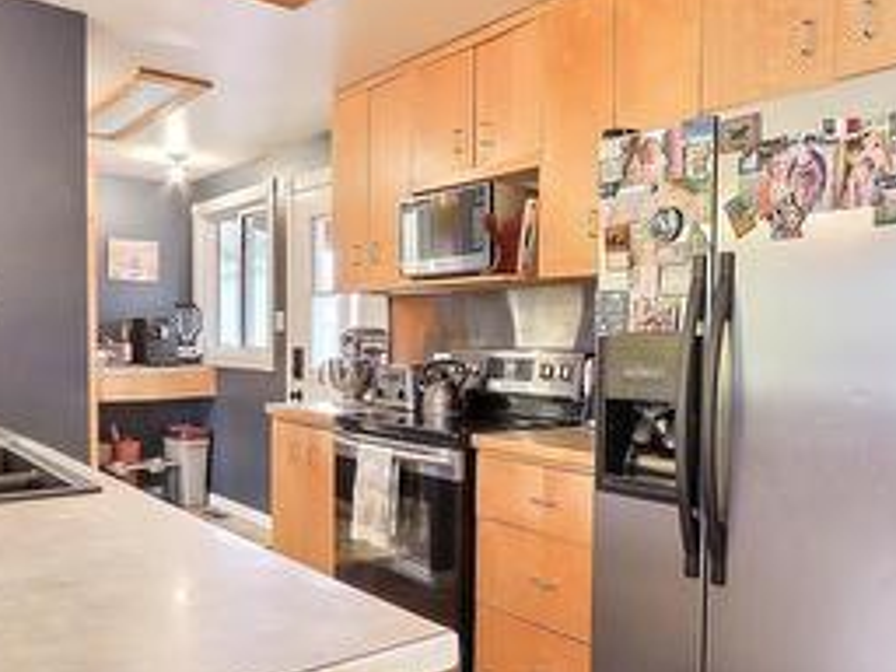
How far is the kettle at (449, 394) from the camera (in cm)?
296.3
